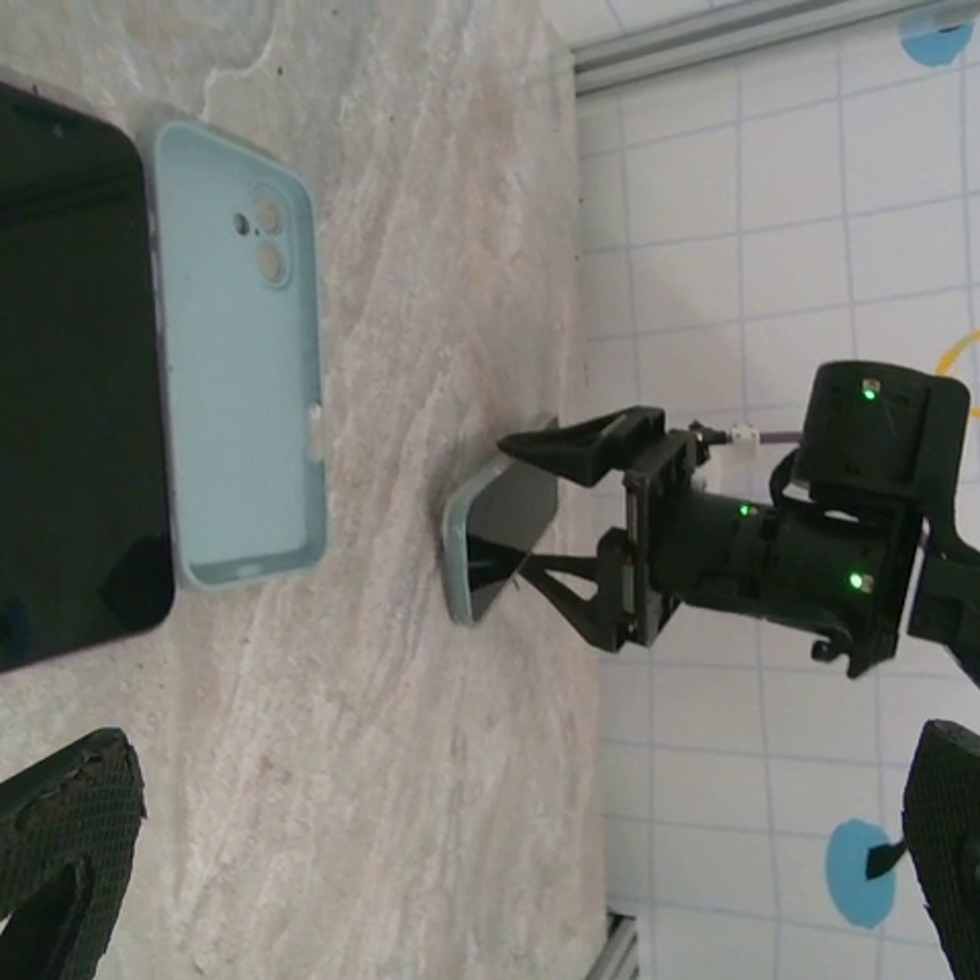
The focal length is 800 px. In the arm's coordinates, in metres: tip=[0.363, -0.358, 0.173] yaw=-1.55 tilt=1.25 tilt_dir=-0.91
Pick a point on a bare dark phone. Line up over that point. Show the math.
Bare dark phone: pixel (15, 368)
Going straight down, the gripper lands: left of the picture
Error right in the picture ≈ 0.038 m
Error up in the picture ≈ 0.078 m
Picture right, in the arm's axes = (cos(yaw), sin(yaw)) = (cos(-1.55), sin(-1.55)) = (0.021, -1.000)
Picture up, in the arm's axes = (-sin(yaw), cos(yaw)) = (1.000, 0.021)
Move = error right · picture right + error up · picture up = 0.038 · (0.021, -1.000) + 0.078 · (1.000, 0.021) = (0.079, -0.036) m
Target = tip + move = (0.363, -0.358) + (0.079, -0.036) = (0.442, -0.394) m
Length of the move = √(0.079² + (-0.036)²) = 0.087 m
Lined up before moving (within 0.02 m)? 0.087 ≥ 0.02, so no
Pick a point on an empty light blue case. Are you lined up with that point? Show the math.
Empty light blue case: pixel (239, 348)
Going straight down, the gripper lands: left of the picture
Error right in the picture ≈ 0.123 m
Error up in the picture ≈ 0.108 m
Picture right, in the arm's axes = (cos(yaw), sin(yaw)) = (cos(-1.55), sin(-1.55)) = (0.021, -1.000)
Picture up, in the arm's axes = (-sin(yaw), cos(yaw)) = (1.000, 0.021)
Move = error right · picture right + error up · picture up = 0.123 · (0.021, -1.000) + 0.108 · (1.000, 0.021) = (0.111, -0.121) m
Target = tip + move = (0.363, -0.358) + (0.111, -0.121) = (0.474, -0.479) m
Length of the move = √(0.111² + (-0.121)²) = 0.164 m
Lined up (within 0.02 m)? 0.164 ≥ 0.02, so no
